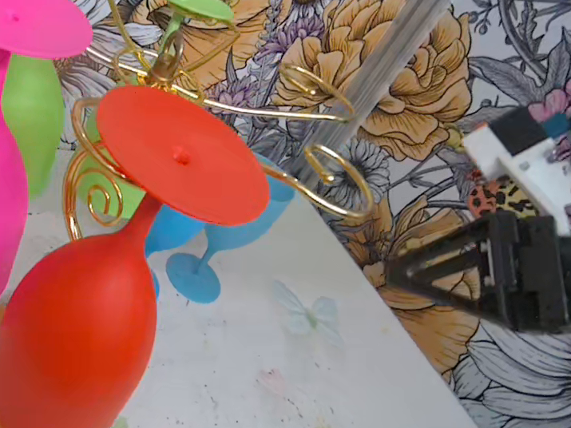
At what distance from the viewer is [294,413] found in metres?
0.643

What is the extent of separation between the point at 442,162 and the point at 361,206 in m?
0.151

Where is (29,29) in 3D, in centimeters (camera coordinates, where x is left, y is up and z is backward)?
(10.9, 7.5, -21.0)

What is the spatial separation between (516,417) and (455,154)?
0.340 meters

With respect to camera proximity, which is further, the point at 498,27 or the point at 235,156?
the point at 498,27

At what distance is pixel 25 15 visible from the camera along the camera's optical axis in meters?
0.216

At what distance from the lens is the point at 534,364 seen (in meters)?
0.860

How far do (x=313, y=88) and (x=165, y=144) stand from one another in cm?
77.6

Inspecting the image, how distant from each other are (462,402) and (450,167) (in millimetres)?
317

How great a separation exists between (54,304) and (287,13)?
26.48 inches

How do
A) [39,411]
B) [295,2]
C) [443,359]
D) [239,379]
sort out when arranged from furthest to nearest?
[443,359]
[295,2]
[239,379]
[39,411]

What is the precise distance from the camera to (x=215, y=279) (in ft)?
2.349

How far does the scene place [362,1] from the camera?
88.5 cm

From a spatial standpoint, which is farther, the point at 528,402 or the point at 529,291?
the point at 528,402

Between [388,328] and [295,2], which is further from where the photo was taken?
[388,328]

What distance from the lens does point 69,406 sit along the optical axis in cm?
24.3

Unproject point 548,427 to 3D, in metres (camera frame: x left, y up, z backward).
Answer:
(-0.303, -0.246, -0.850)

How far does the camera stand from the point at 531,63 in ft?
2.820

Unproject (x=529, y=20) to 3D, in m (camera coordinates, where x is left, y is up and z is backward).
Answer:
(-0.306, 0.248, -0.861)

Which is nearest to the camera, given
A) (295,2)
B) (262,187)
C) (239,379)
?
(262,187)

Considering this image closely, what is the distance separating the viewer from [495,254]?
413 millimetres

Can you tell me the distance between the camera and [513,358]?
2.874ft
